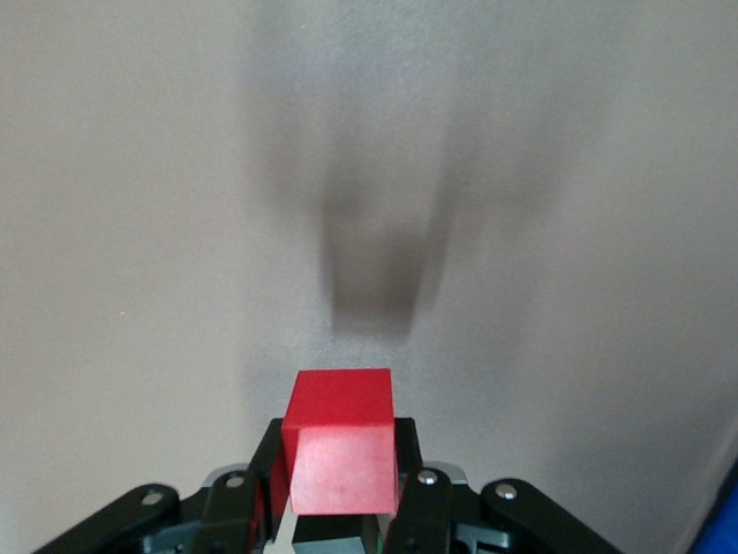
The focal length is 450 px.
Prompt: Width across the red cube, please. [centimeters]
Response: Around 3.4 centimetres.

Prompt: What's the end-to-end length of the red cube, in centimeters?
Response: Around 4.8 centimetres.

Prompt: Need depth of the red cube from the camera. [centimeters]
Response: Around 14.1 centimetres.

